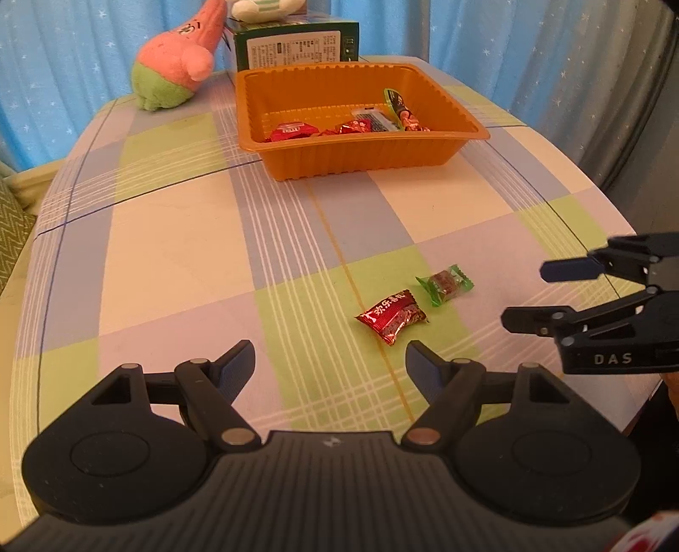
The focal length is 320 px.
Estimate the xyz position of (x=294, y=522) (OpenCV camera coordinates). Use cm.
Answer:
(-0.6, 4.0, 3.8)

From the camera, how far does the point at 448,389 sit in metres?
0.079

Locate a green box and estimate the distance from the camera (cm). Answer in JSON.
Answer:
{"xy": [296, 46], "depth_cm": 40.3}

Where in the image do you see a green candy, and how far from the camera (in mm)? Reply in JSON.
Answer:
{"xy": [445, 284], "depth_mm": 241}

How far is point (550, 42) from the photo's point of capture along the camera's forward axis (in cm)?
62.9

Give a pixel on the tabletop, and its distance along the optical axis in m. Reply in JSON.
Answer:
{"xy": [169, 254], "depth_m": 0.265}

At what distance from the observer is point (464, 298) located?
25.0 centimetres

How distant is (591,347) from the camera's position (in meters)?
0.115

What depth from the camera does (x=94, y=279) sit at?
24.4 cm

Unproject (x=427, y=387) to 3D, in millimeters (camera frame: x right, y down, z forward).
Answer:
(36, 44, 108)

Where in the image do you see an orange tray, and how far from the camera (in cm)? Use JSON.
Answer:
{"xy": [339, 159], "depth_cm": 31.4}

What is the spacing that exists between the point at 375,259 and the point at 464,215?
0.392 ft

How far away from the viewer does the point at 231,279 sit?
25.2 cm

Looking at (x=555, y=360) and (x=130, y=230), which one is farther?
(x=130, y=230)

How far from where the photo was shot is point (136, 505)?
35mm

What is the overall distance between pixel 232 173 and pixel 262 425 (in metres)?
0.267

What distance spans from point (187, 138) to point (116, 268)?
225 mm

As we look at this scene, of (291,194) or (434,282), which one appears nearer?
(434,282)

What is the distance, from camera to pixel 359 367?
0.699ft

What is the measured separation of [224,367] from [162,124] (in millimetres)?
470

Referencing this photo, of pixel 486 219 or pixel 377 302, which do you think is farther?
pixel 486 219

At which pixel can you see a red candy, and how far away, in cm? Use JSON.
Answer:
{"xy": [392, 316], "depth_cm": 22.2}
